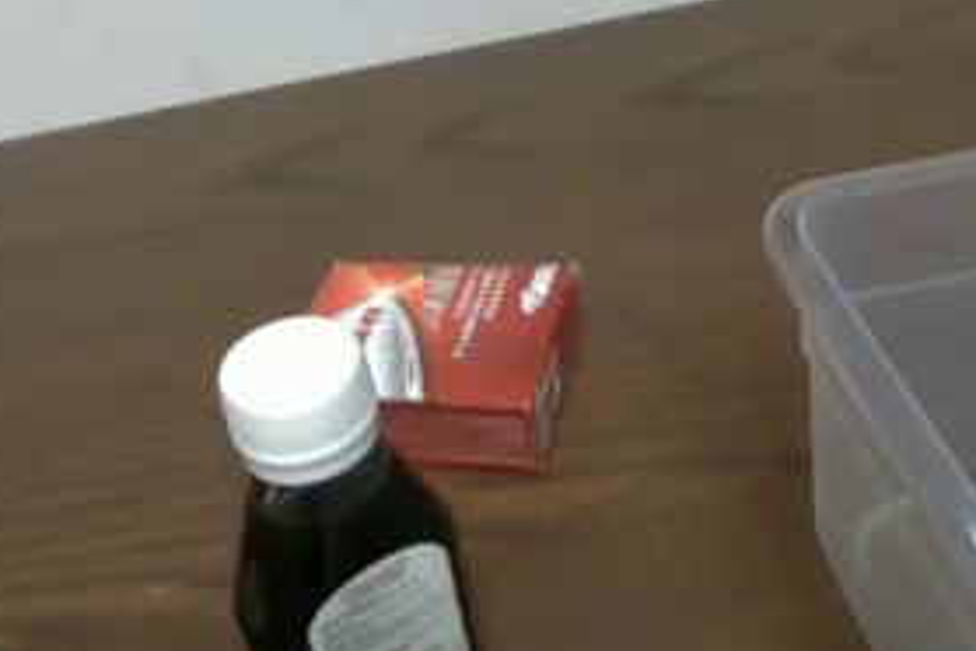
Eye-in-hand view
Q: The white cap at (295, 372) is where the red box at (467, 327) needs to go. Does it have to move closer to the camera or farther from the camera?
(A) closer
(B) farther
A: A
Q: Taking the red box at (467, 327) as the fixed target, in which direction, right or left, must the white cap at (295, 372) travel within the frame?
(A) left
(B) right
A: B
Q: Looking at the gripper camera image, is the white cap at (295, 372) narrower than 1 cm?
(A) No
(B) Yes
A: A
